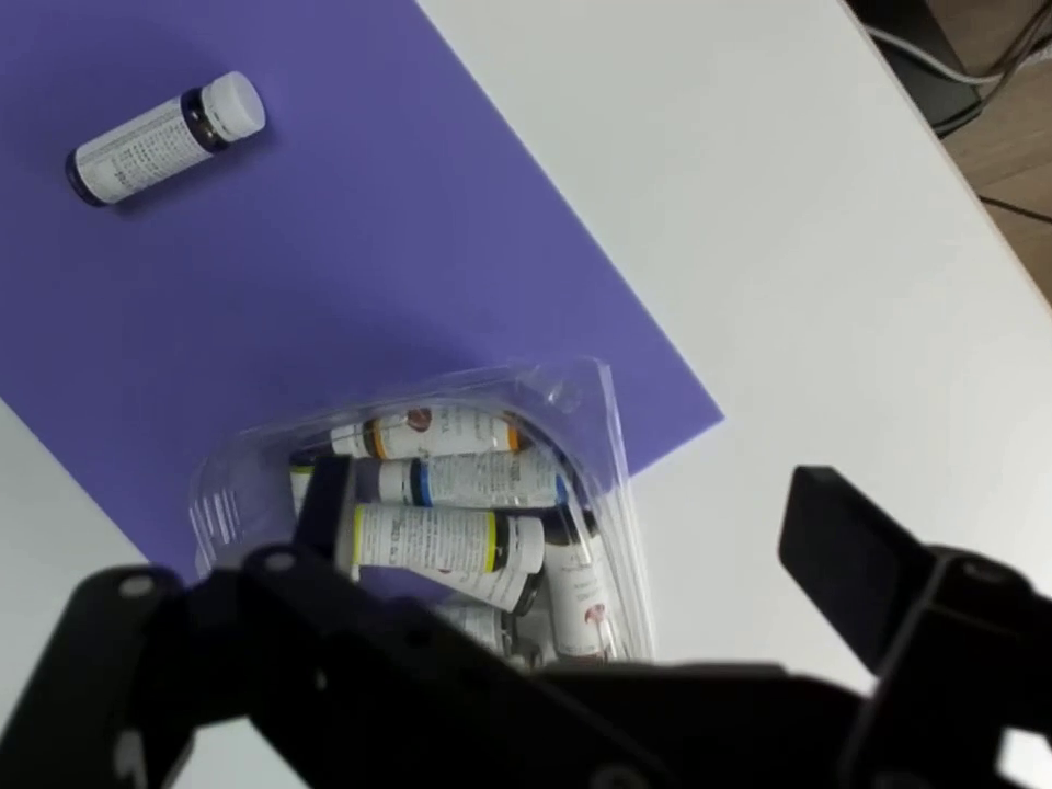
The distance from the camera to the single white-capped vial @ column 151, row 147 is 11.8 inches.
